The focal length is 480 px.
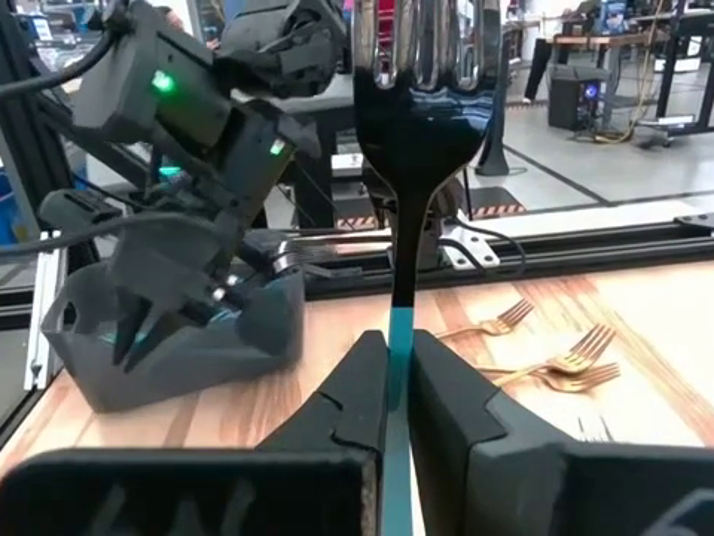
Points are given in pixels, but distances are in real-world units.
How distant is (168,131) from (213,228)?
0.065m

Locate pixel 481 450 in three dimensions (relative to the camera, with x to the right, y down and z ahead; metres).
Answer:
(0.016, 0.023, 0.062)

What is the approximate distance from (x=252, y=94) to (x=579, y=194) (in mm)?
3226

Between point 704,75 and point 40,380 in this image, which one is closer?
point 40,380

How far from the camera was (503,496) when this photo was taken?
0.056 metres

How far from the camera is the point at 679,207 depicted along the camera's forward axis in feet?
2.158

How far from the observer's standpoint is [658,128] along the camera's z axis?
4.172m

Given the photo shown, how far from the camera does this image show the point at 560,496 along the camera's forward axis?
4.4 cm

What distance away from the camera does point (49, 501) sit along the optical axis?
0.112 ft

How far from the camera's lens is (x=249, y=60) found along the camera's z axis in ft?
0.957

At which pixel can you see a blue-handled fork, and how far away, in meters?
(399, 177), 0.095 meters

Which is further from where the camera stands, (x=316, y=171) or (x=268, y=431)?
(x=316, y=171)

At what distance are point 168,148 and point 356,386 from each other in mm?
244

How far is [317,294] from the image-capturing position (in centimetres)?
53.7

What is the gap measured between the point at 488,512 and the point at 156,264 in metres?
0.274

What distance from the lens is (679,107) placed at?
4.451m

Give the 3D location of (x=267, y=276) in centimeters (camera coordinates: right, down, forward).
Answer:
(-8.9, 0.8, 47.2)

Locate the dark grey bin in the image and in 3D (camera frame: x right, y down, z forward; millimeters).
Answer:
(183, 350), at (-134, 64, 368)

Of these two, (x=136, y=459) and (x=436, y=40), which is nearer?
(x=136, y=459)
